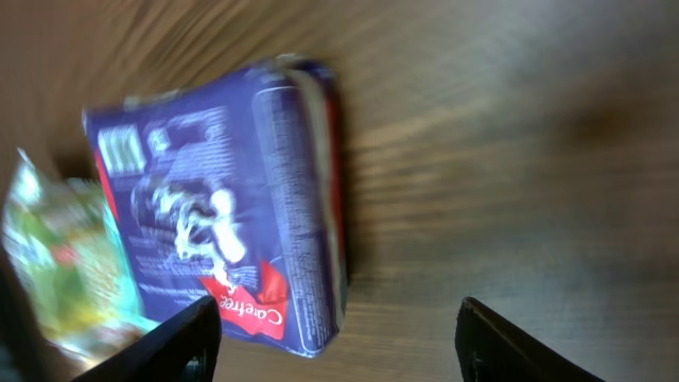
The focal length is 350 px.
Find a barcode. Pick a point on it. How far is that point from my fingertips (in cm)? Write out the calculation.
Where the fingertips would meet: pixel (335, 315), depth ≈ 9.5 cm
Barcode: pixel (123, 158), depth ≈ 16.3 cm
Forward = object depth - fingertip depth = 16.3 - 9.5 = 6.8 cm
Right of the fingertips ≈ -10.1 cm
Down from the fingertips ≈ -4.9 cm
Straight-line distance = √(forward² + right² + down²) = √(6.8² + (-10.1)² + (-4.9)²) = 13.1 cm
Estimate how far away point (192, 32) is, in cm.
19.8
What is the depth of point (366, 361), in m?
0.21
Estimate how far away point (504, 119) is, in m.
0.13
